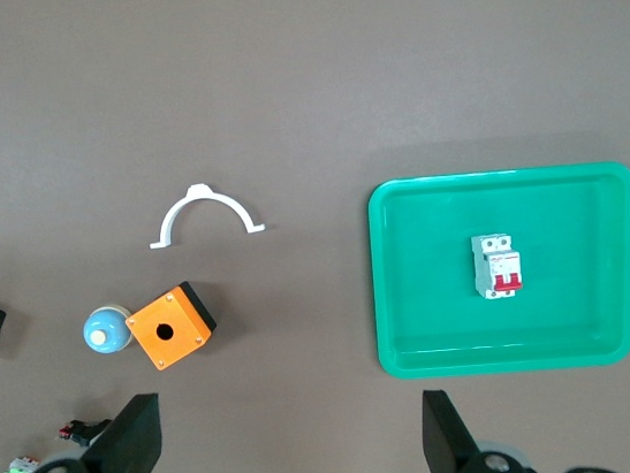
### What's the camera depth reading for the spot at pixel (394, 8)?
544 millimeters

### From the camera, how far is the spot at pixel (86, 315)?
620 millimeters

### The spot at pixel (496, 420) is how far from the camera?
618 millimeters

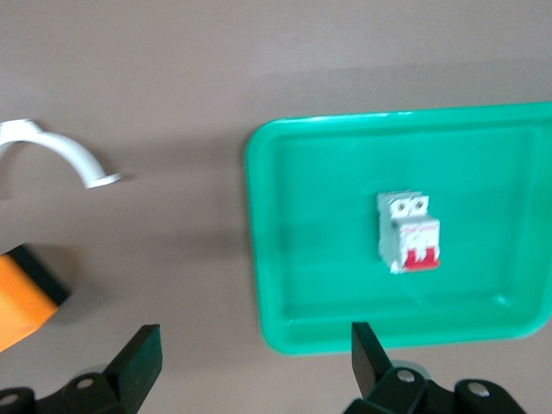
### What's the camera depth reading for the spot at pixel (410, 373)?
105 millimeters

### From the camera, how far is the spot at pixel (501, 57)?
320 millimeters

### The spot at pixel (511, 127) is how far from the camera?
339 millimeters

